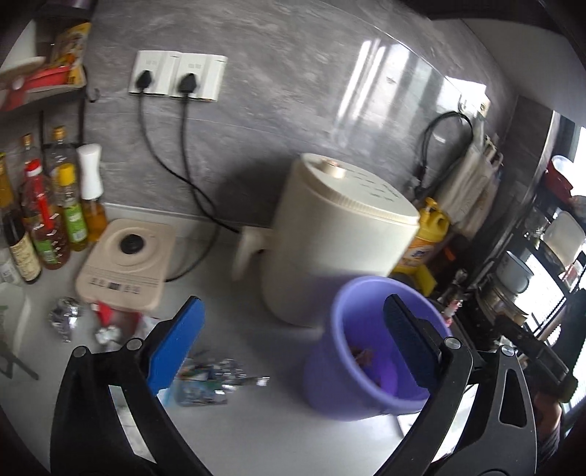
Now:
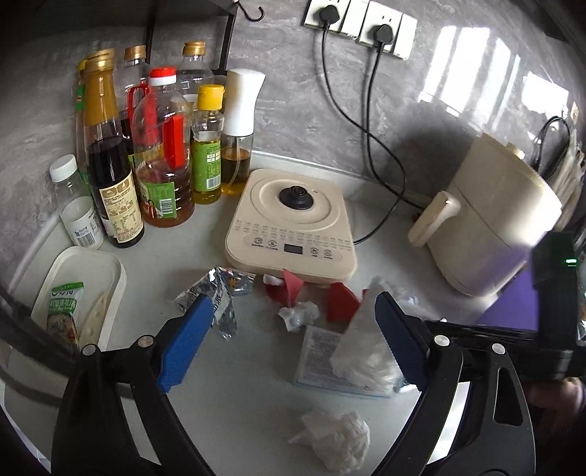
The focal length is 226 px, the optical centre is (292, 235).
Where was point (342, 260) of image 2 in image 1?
[145, 295]
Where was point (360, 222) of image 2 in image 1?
[189, 260]
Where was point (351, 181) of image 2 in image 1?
[187, 222]
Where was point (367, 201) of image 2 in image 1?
[207, 238]
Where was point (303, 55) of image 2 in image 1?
[132, 121]
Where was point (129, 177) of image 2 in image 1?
[25, 237]
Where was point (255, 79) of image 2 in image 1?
[91, 156]
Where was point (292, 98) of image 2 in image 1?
[130, 159]
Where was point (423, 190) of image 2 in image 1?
[264, 221]
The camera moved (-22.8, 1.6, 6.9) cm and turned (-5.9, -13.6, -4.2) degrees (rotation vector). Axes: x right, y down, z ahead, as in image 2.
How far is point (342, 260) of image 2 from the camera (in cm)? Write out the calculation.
In image 1: (145, 295)
Lens distortion: too large to triangulate
Estimated depth ≈ 28.5 cm
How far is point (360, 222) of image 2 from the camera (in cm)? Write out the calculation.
In image 1: (189, 260)
Lens distortion: too large to triangulate
Estimated depth ≈ 40.0 cm
